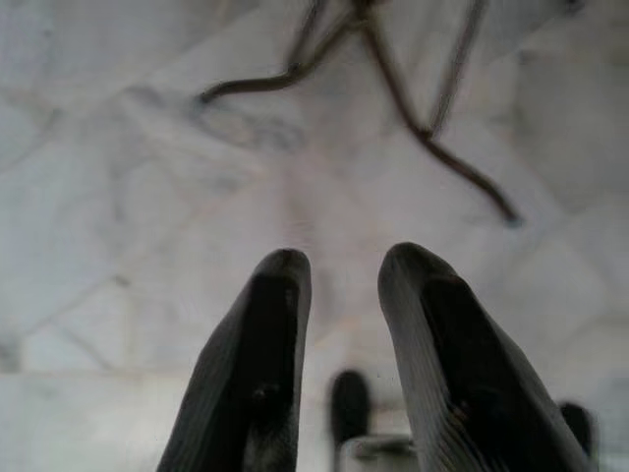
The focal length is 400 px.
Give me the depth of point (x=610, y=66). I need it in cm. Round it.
82 cm from the camera.
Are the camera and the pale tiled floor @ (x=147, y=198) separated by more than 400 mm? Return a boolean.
true
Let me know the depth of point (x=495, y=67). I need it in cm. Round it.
It's about 83 cm away.
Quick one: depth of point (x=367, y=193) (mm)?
It's 780 mm away.
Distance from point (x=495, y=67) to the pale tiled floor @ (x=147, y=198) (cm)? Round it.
That's roughly 76 cm.
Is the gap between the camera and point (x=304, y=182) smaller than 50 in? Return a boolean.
true
